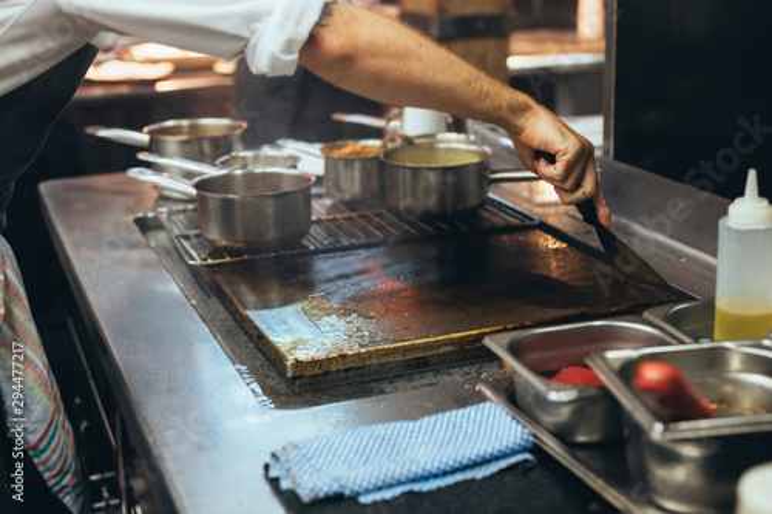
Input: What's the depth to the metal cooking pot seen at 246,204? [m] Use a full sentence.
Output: Along the camera's viewing axis, the metal cooking pot seen at 246,204 is 1.962 m out.
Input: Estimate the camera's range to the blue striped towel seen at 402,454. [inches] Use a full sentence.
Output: The depth of the blue striped towel seen at 402,454 is 56.1 in.
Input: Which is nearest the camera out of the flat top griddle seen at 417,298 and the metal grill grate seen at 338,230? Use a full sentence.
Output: Out of the flat top griddle seen at 417,298 and the metal grill grate seen at 338,230, closest to the camera is the flat top griddle.
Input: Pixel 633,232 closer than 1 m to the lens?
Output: nope
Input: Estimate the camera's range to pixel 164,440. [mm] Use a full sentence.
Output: Pixel 164,440 appears at a camera distance of 1498 mm.
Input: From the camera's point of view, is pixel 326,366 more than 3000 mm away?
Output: nope
